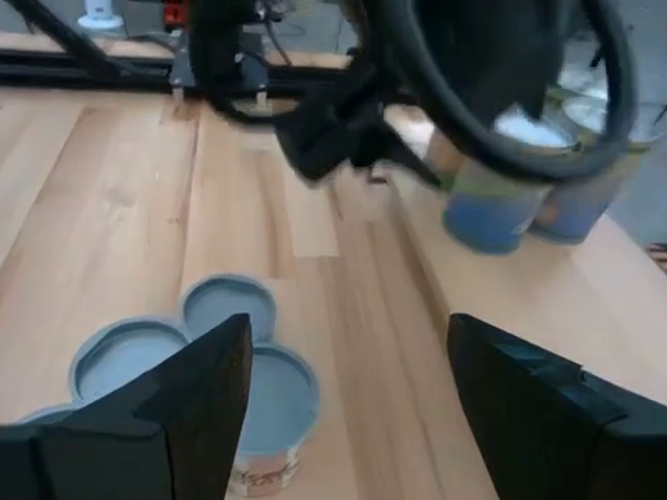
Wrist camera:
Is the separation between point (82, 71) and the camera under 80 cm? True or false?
true
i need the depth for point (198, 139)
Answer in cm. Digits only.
51.2
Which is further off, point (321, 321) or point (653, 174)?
point (653, 174)
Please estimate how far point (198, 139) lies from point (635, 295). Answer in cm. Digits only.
44.9
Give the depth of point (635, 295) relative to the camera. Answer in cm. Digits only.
35.4
